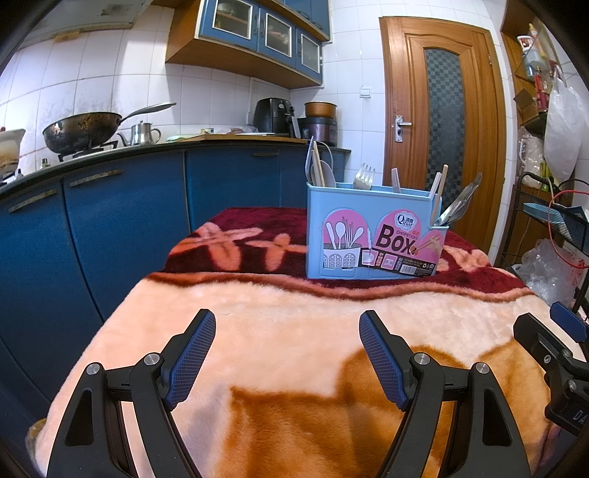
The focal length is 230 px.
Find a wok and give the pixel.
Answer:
(80, 131)

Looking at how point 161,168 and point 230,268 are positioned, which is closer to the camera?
point 230,268

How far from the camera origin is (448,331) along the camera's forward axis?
0.556ft

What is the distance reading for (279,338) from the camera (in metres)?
0.176

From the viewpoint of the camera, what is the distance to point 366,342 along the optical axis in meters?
0.100

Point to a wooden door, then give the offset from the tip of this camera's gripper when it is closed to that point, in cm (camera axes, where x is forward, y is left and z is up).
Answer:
[442, 121], offset (86.9, -94.6, 84.0)

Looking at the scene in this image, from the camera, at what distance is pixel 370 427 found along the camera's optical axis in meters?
0.101

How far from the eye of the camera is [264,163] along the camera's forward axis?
2.883 feet

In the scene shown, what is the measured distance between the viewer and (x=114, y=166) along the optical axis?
0.421 metres

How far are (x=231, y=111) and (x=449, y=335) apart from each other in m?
1.489

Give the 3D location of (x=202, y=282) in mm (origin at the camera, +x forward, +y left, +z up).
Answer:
(244, 99, -35)

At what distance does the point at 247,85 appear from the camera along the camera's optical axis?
1.206 meters

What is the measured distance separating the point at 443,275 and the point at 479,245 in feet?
4.450

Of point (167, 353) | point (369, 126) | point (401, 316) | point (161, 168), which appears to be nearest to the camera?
point (167, 353)

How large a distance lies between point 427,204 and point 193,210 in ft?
2.149

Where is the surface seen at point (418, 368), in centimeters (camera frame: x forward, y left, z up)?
(6.4, -4.6, -4.2)

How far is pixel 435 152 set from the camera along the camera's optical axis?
1.105 meters

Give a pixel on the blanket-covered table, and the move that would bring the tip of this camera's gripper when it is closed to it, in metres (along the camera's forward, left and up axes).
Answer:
(279, 331), offset (0.052, 0.008, -0.032)

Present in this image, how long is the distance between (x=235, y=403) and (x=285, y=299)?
0.119 meters

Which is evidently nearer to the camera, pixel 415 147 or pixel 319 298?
pixel 319 298
